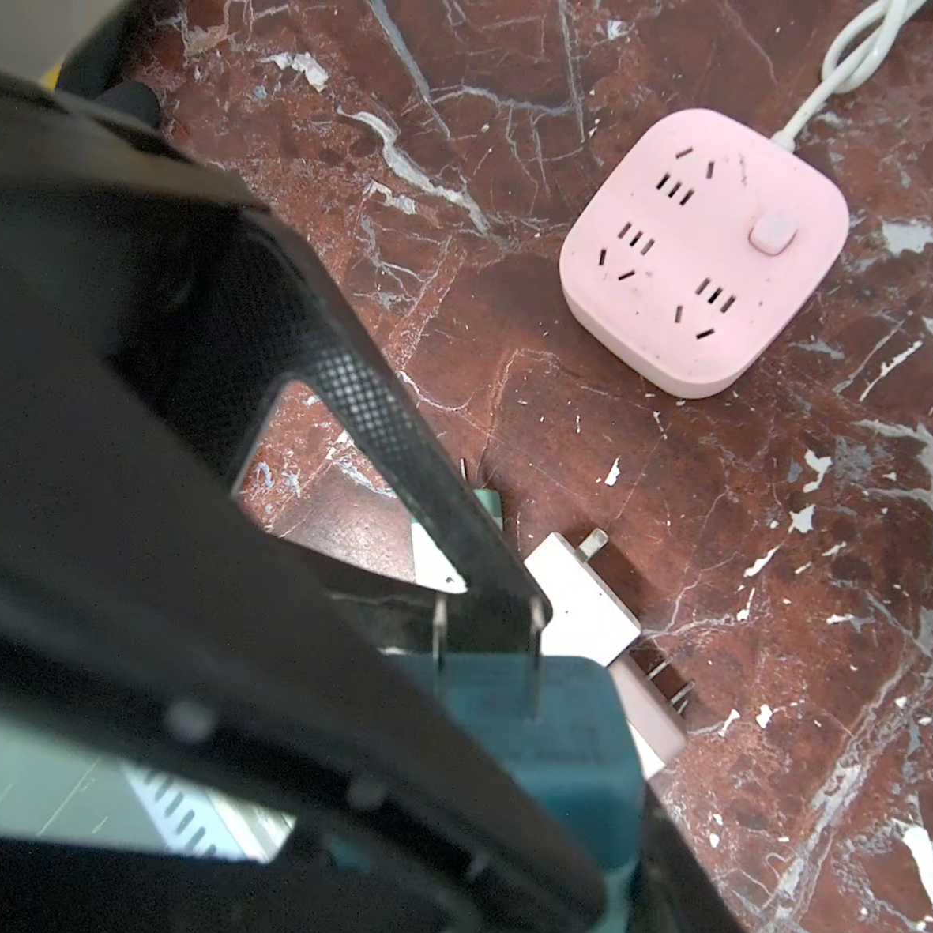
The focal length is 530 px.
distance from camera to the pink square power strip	22.8 cm
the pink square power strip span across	9.8 cm
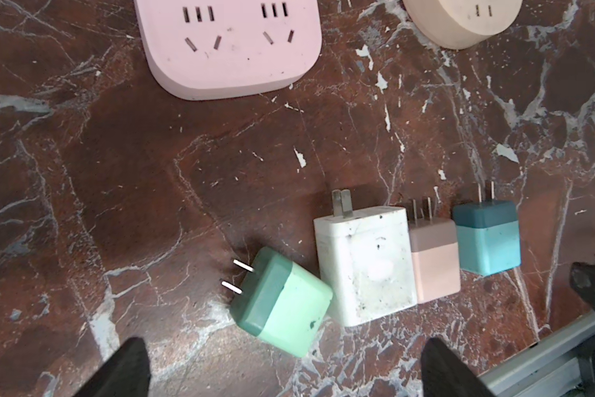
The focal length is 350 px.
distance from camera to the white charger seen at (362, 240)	20.6 cm
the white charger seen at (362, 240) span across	5.8 cm
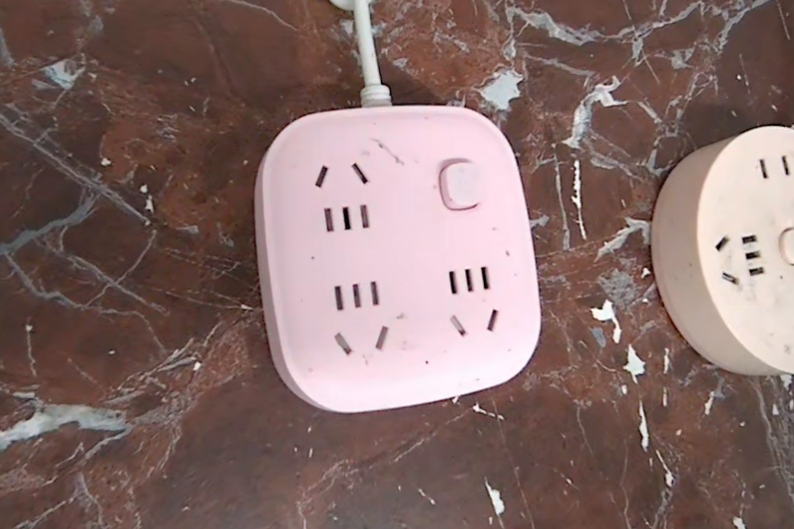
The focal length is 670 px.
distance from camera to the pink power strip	23.5 cm
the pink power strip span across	10.0 cm
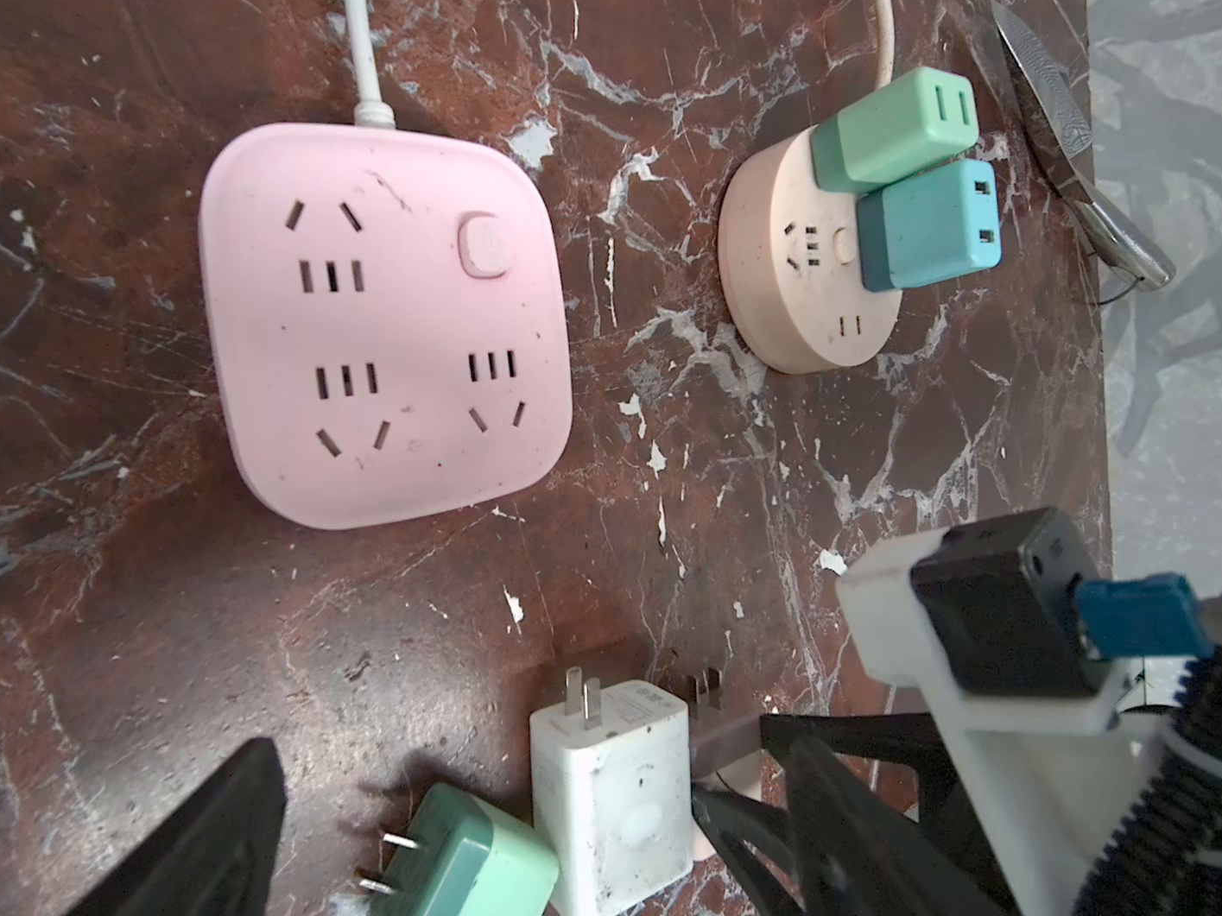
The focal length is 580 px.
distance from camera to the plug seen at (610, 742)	19.2 cm
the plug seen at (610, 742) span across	5.5 cm
